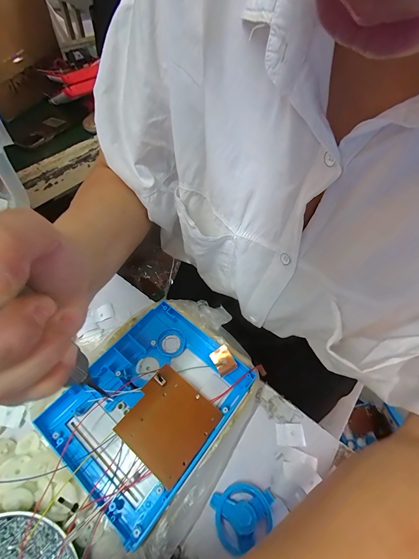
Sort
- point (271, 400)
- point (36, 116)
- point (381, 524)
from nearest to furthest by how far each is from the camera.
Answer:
point (381, 524)
point (271, 400)
point (36, 116)

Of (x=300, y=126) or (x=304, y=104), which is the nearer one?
(x=304, y=104)

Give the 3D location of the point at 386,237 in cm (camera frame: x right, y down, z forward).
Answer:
(12.2, -2.9, 18.0)

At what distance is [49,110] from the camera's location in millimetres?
656

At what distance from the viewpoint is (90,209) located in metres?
0.248

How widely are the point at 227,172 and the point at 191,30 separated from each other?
0.325 ft

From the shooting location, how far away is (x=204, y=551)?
223mm

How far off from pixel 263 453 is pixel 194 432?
0.083m

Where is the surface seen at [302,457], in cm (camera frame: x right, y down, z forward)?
(9.3, 17.8, 26.2)

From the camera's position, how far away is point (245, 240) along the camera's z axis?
247 millimetres

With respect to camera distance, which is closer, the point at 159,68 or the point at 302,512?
the point at 302,512

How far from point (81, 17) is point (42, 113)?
1.296m

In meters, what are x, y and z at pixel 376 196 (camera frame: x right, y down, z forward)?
(0.113, -0.056, 0.177)

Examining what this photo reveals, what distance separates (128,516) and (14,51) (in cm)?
80.4

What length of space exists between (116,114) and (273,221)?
0.189 metres

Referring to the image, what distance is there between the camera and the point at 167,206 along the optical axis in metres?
0.319

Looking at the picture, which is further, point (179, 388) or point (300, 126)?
point (179, 388)

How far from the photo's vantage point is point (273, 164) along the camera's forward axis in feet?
0.687

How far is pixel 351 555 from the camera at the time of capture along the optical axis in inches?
5.26

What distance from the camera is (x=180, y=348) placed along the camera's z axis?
287mm

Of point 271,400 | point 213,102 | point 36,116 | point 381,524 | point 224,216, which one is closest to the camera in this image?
point 381,524

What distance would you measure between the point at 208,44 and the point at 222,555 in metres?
0.400

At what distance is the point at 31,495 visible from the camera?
0.228 metres
